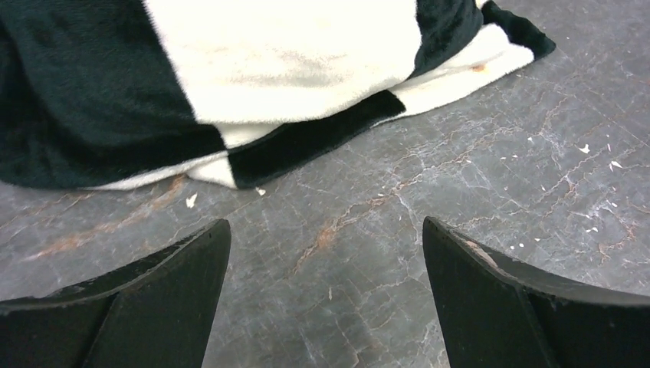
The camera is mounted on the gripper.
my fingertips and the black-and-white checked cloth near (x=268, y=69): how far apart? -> Approximately 0.101 metres
